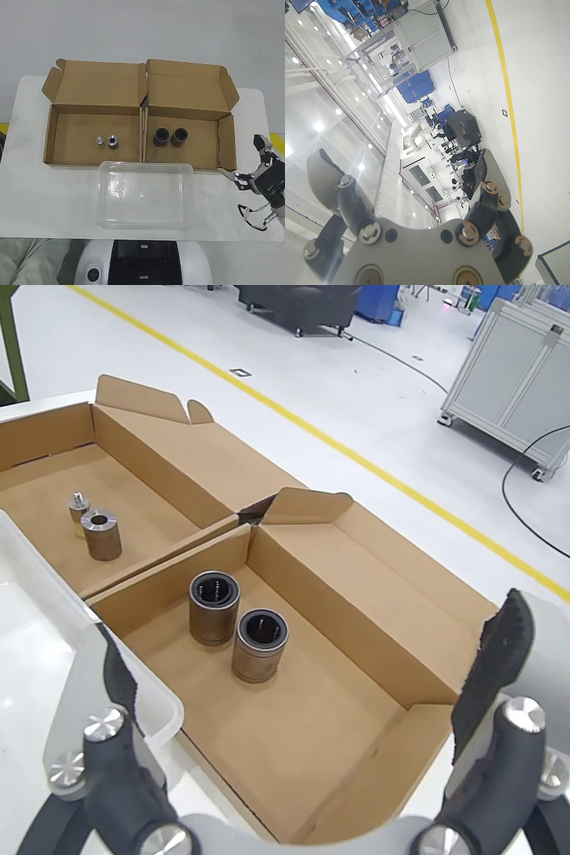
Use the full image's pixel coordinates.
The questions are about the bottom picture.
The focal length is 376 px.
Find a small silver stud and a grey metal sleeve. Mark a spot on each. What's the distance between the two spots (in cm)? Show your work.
Small silver stud: at (78, 506), depth: about 44.1 cm
Grey metal sleeve: at (103, 537), depth: about 43.0 cm
Difference across the image: about 5.6 cm
Depth difference = 44.1 - 43.0 = 1.1 cm
Distance = sqrt(difference across the image^2 + depth difference^2) = sqrt(5.6^2 + 1.1^2) = 5.7 cm
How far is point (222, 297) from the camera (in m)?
3.576
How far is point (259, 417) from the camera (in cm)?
207.3
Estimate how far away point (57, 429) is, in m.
0.532
